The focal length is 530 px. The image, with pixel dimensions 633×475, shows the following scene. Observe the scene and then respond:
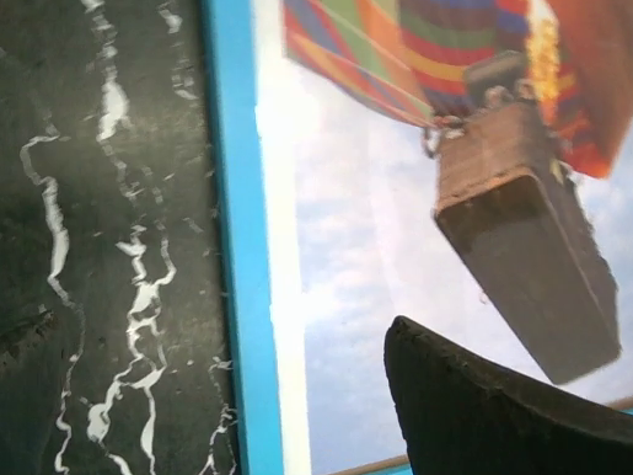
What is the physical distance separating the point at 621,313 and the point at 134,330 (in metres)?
0.33

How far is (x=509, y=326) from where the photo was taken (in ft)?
1.17

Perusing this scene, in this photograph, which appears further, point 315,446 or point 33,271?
point 315,446

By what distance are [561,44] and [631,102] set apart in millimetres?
68

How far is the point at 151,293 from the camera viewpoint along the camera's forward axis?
269 millimetres

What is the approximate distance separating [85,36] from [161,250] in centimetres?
11.0

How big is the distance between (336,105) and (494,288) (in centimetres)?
15.4

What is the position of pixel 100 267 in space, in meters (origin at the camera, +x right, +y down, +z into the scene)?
(-0.110, 0.015, 0.257)

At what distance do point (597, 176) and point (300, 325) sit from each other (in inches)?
8.74

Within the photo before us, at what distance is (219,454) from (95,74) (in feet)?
0.71

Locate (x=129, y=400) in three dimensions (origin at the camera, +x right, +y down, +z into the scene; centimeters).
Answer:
(-10.0, 8.7, 27.0)

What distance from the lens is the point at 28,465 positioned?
0.11 metres

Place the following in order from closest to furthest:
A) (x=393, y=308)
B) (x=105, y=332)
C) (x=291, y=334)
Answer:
(x=105, y=332) → (x=291, y=334) → (x=393, y=308)

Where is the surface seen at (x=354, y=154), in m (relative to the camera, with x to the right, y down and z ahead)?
(0.019, -0.045, 0.298)

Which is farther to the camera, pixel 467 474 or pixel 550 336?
pixel 550 336

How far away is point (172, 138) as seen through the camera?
10.45 inches

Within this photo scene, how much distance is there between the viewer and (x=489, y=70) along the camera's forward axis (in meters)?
0.33

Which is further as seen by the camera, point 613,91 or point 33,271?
point 613,91

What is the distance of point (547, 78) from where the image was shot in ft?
1.14

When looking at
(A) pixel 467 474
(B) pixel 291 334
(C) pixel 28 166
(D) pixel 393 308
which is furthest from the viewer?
(D) pixel 393 308

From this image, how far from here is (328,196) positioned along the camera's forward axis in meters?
0.29

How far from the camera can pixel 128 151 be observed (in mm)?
257

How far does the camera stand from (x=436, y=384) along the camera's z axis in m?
0.12
